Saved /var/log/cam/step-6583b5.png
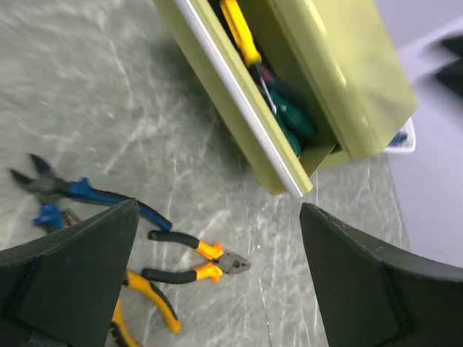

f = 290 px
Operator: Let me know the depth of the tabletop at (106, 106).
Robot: Depth: 31.0 cm.
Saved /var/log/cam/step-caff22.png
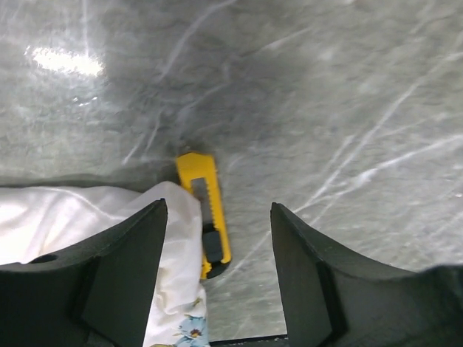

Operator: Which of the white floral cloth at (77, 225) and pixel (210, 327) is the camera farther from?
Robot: Pixel (210, 327).
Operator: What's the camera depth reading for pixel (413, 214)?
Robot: The camera is 27.5 cm from pixel (413, 214).
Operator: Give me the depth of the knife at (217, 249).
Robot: Somewhere near 22.1 cm.
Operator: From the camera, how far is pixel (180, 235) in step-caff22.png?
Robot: About 17.8 cm from the camera.
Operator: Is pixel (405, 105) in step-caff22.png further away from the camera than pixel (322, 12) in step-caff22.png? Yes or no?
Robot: Yes.
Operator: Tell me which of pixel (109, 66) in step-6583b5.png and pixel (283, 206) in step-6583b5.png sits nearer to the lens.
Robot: Looks like pixel (109, 66) in step-6583b5.png.
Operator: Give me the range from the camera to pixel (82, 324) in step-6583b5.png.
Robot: Somewhere near 9.5 cm.
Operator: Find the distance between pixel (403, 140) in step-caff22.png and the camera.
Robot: It's 21.3 cm away.
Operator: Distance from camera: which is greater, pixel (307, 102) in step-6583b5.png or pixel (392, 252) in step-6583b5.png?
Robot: That's pixel (307, 102) in step-6583b5.png.
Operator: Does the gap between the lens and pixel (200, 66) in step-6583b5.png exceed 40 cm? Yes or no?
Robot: No.
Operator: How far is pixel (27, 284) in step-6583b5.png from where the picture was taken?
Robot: Around 6.9 cm.
